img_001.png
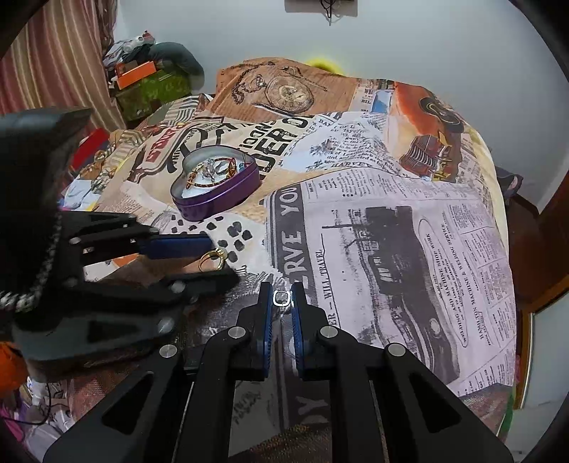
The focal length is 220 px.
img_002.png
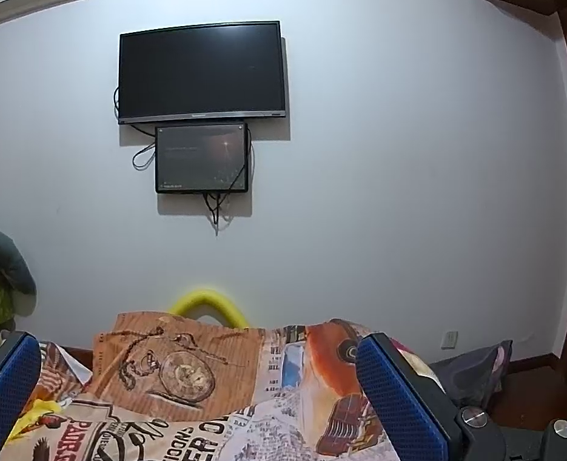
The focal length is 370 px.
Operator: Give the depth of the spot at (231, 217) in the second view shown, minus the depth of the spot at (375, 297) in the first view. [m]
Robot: 1.487 m
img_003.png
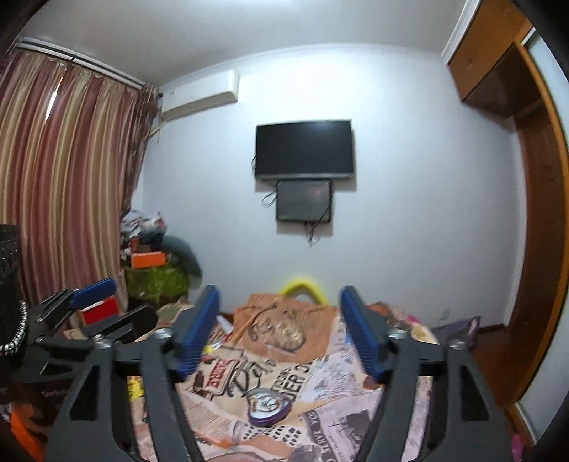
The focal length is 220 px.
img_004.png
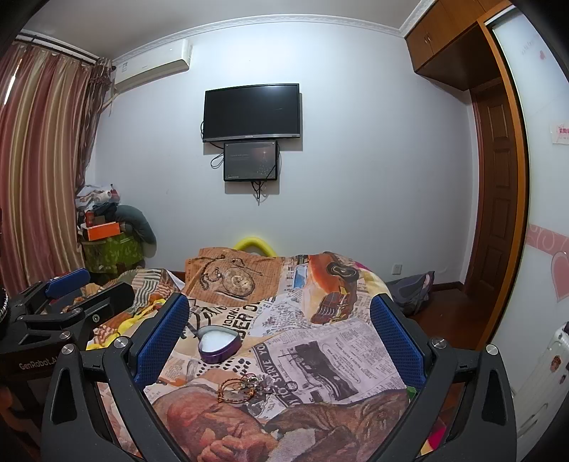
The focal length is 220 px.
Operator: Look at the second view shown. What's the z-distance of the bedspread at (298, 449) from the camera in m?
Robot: roughly 0.501 m
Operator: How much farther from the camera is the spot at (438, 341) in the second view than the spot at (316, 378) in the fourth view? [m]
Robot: 1.410 m
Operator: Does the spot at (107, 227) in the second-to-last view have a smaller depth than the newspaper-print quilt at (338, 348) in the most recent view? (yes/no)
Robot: no
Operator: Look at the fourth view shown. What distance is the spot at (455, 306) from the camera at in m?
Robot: roughly 1.405 m
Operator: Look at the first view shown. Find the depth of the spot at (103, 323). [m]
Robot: roughly 0.066 m
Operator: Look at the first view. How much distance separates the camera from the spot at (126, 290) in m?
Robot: roughly 0.088 m
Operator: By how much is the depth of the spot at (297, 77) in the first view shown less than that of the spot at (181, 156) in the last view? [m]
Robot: 1.090 m
